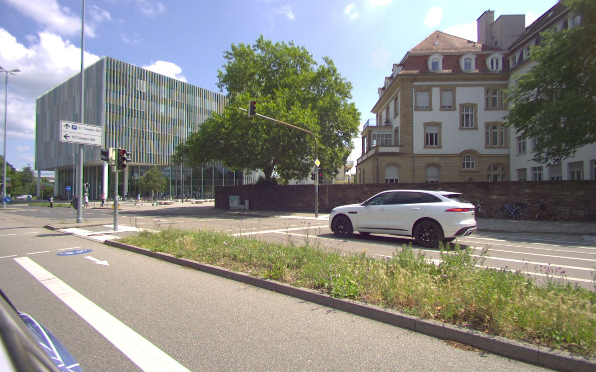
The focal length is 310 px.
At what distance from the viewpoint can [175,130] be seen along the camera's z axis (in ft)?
240

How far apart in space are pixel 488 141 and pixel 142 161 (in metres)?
62.9

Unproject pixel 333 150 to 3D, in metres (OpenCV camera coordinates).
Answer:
(4.49, -3.75, 34.58)

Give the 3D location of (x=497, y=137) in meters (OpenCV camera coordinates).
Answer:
(23.59, -5.33, 35.86)

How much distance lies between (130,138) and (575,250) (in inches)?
2792

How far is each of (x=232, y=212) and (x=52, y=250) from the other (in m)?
19.7

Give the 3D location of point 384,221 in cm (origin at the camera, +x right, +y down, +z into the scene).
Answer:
(283, 111, 963)

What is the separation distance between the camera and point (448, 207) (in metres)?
8.55

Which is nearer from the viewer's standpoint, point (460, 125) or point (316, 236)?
point (316, 236)

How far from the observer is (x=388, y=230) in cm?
958

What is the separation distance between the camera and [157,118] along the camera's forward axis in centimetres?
6932

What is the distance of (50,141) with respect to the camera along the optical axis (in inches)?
3127

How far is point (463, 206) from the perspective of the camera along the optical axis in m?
8.46

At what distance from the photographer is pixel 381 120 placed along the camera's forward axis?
46958 mm

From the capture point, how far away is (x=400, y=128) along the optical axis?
36.8m

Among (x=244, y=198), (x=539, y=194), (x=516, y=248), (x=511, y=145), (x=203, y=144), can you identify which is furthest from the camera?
(x=511, y=145)

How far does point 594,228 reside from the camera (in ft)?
45.3

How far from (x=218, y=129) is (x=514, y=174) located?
32244 mm

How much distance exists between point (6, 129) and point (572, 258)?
4510 centimetres

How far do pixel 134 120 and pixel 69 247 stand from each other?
64904mm

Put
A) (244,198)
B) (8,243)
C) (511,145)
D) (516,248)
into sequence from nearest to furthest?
(516,248) < (8,243) < (244,198) < (511,145)

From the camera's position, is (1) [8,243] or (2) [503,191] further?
(2) [503,191]

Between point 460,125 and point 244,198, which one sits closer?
point 244,198
